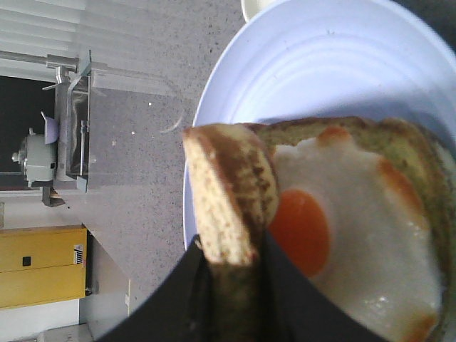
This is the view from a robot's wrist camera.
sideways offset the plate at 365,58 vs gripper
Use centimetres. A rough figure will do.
Right: 6 centimeters.
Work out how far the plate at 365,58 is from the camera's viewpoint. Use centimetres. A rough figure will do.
16 centimeters.
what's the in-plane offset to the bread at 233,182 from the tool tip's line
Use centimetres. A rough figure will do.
Left: 0 centimeters, up: 3 centimeters.
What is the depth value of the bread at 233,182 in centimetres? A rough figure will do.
9 centimeters.
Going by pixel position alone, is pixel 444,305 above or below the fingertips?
Below.
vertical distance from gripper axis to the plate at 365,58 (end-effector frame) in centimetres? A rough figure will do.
Up: 6 centimeters.
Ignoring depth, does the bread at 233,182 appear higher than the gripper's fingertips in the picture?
Yes.
